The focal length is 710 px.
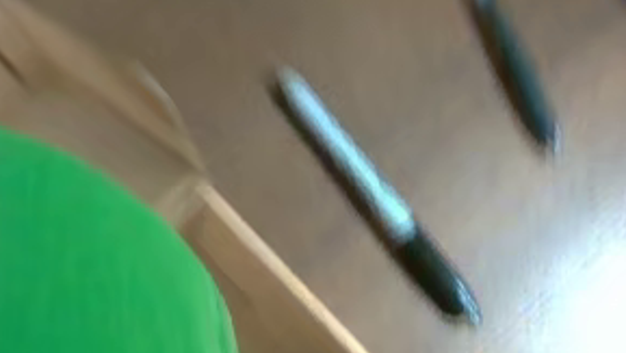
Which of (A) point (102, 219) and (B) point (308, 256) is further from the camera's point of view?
(B) point (308, 256)

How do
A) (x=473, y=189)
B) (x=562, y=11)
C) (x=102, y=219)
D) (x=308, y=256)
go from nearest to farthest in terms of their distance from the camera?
1. (x=102, y=219)
2. (x=308, y=256)
3. (x=473, y=189)
4. (x=562, y=11)

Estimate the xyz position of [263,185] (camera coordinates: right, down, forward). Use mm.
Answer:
(-23, 4, 322)

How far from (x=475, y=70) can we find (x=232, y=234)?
0.606 ft

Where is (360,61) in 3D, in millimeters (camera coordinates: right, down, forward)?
(22, -56, 343)

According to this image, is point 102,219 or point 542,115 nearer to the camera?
point 102,219

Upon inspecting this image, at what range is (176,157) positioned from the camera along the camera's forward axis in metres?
0.220

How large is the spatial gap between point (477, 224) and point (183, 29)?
16.6cm

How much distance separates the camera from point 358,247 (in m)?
0.324

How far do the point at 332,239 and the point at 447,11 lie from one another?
0.425ft

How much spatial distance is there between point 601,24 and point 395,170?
13.6 centimetres

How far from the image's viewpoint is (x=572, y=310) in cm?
33.7

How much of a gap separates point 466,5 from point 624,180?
11.5 centimetres

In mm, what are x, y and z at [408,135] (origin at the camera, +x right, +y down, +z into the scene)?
(44, -20, 340)

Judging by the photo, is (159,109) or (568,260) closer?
(159,109)

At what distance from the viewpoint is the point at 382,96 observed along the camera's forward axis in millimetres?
342

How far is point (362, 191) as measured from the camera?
0.321 metres

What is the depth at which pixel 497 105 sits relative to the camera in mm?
352

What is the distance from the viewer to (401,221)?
12.63 inches

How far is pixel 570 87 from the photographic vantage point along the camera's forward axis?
0.361m

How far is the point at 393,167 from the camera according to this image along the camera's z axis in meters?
0.335

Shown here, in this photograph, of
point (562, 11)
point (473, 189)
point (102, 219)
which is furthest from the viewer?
point (562, 11)

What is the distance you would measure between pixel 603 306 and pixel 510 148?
0.084m
